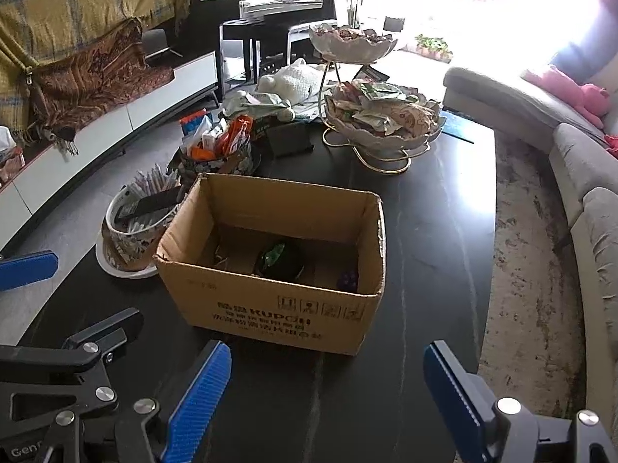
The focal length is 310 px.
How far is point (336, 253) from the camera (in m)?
0.42
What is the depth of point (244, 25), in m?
1.68
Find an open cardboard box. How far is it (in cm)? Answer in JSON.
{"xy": [286, 314], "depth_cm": 31.1}
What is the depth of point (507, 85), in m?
1.33
